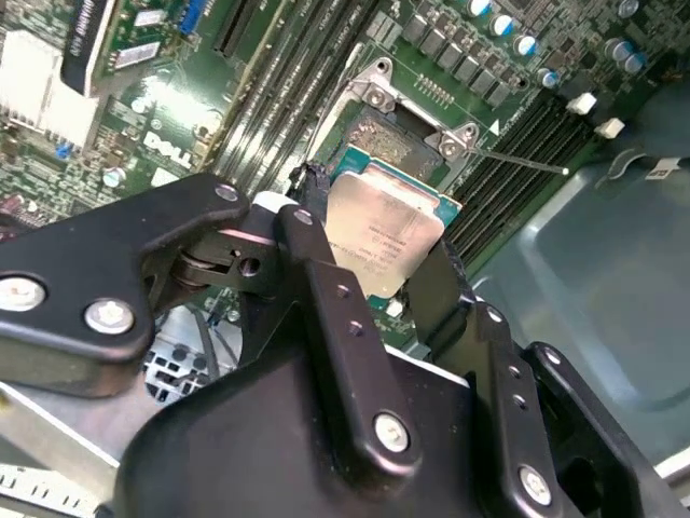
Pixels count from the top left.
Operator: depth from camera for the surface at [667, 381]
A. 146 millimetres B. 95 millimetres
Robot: A
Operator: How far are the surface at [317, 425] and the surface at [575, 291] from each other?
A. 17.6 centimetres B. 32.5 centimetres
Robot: A
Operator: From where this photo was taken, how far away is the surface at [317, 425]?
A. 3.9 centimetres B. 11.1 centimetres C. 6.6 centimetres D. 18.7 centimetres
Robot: C
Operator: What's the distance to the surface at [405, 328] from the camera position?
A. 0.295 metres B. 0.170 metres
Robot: A
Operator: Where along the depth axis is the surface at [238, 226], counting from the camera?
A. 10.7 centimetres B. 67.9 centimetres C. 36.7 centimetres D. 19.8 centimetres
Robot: A
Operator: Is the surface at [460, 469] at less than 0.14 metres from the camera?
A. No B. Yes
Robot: B
